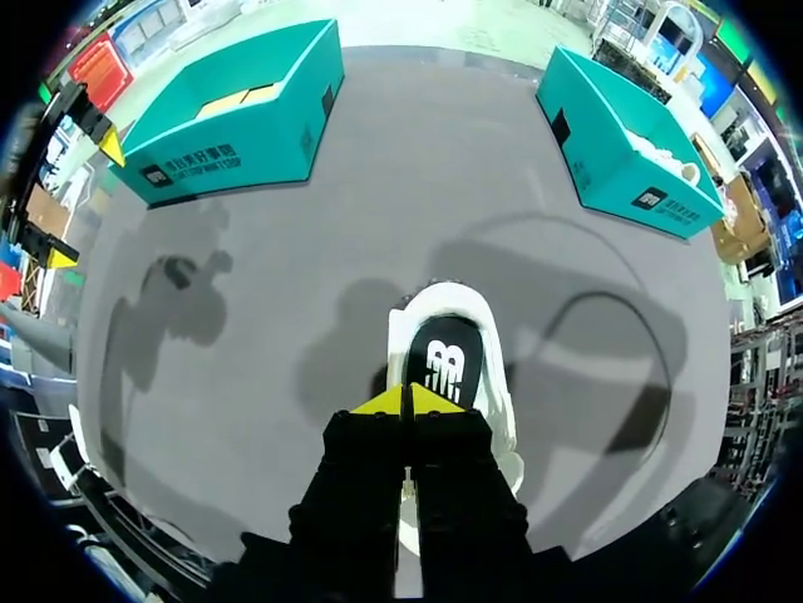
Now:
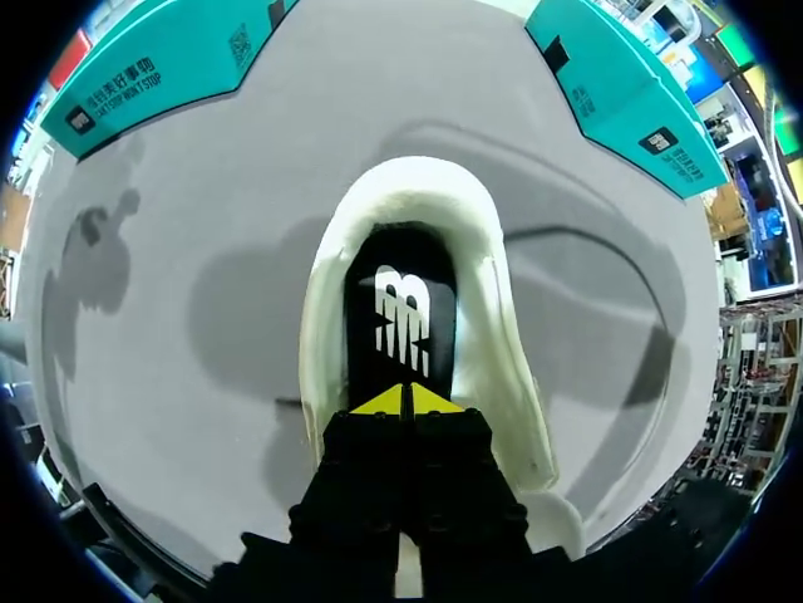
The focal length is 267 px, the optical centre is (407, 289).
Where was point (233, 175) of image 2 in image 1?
[315, 254]
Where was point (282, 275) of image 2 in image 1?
[357, 330]
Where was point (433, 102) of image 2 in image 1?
[459, 196]
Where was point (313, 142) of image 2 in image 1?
[373, 233]
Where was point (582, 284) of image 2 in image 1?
[572, 333]
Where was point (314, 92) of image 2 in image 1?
[370, 188]
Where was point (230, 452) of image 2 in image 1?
[303, 451]
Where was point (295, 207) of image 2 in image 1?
[364, 283]
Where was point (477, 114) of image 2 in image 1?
[493, 204]
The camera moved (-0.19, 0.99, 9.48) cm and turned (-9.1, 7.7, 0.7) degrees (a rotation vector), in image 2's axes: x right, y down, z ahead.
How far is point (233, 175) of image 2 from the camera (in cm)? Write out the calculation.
Match in image 1: (315, 254)
Lens distortion: too large to triangulate
Depth by eye ≈ 16.8 cm
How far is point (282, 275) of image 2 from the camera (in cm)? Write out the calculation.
Match in image 1: (357, 330)
Lens distortion: too large to triangulate
Depth by eye ≈ 16.9 cm
